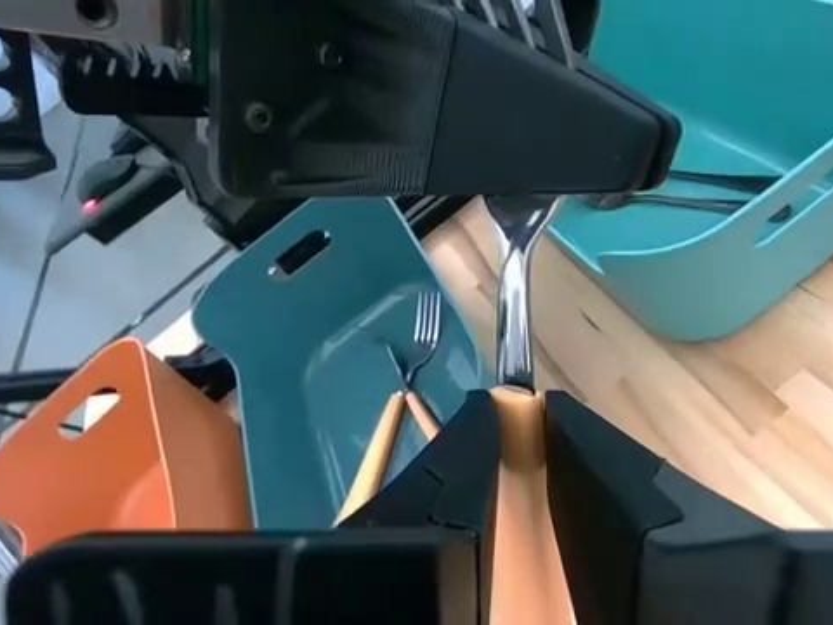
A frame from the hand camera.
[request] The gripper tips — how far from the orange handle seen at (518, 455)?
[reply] 1.3 cm.
